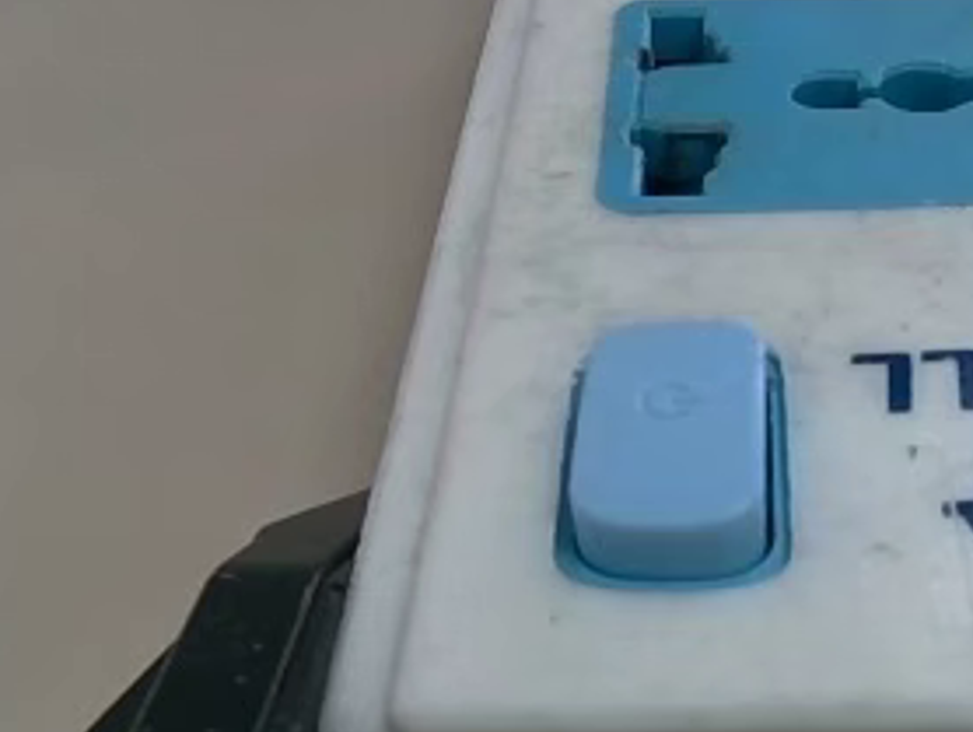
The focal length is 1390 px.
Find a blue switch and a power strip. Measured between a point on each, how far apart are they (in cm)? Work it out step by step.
Blue switch: pixel (670, 471), depth ≈ 7.4 cm
Power strip: pixel (873, 593), depth ≈ 7.1 cm
Gap in the image plane ≈ 1.2 cm
Depth gap = 7.4 - 7.1 = 0.3 cm
Straight-line distance = √(gap in the image plane² + depth gap²) = √(1.2² + 0.3²) = 1.2 cm
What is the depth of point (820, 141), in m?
0.10
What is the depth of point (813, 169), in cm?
9.9
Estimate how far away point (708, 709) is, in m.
0.07
